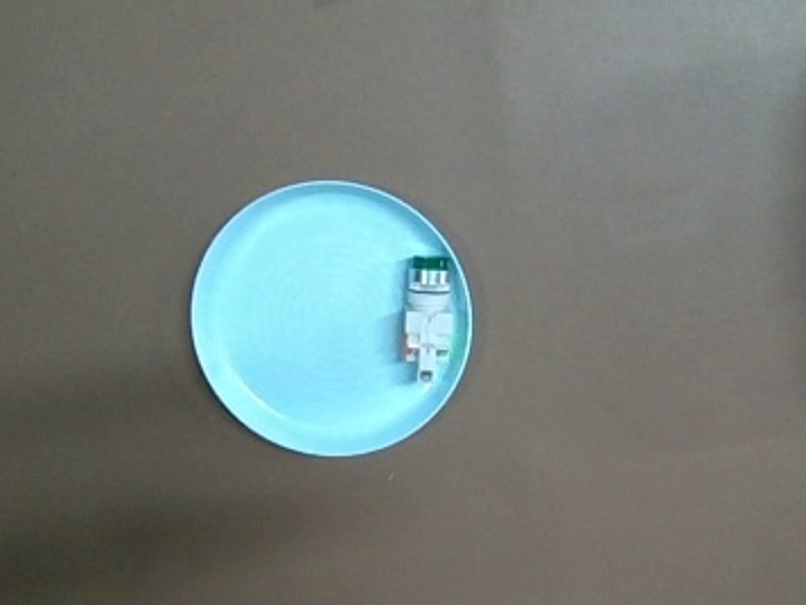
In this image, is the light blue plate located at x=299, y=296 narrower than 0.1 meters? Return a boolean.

false

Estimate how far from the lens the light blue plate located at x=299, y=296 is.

Around 58.5 centimeters.

